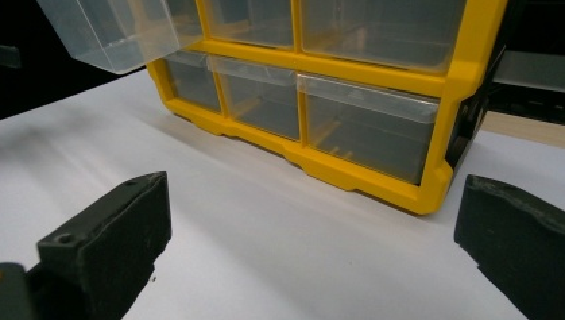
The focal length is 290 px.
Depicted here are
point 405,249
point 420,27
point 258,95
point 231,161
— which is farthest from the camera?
point 231,161

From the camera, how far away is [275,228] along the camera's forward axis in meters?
0.252

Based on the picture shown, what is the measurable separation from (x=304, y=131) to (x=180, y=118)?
0.229 m

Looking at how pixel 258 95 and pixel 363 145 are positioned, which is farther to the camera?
pixel 258 95

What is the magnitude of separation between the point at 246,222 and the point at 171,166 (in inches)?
5.27

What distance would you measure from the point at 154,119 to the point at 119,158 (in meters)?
0.098

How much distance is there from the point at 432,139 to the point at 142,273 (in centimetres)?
19.8

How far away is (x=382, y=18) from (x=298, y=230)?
171 millimetres

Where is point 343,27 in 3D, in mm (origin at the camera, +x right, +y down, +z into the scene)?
(45, -97, 215)

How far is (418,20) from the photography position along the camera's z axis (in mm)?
182

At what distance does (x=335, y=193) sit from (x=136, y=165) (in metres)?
0.237

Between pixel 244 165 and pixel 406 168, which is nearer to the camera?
pixel 406 168

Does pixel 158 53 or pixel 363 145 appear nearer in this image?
pixel 363 145

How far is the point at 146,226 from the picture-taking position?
0.250ft

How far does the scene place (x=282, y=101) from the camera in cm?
29.4

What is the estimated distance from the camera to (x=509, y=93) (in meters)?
1.469

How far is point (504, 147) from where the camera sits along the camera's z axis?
0.308 metres

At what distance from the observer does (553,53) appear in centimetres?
138.5

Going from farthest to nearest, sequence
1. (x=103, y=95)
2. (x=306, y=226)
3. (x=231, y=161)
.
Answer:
(x=103, y=95) → (x=231, y=161) → (x=306, y=226)

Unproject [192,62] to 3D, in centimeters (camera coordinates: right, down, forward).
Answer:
(-10.4, -11.1, 33.5)

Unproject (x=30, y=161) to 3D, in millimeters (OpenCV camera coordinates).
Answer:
(-331, 2, 382)

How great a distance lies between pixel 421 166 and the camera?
0.231 meters

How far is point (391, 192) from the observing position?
0.247m
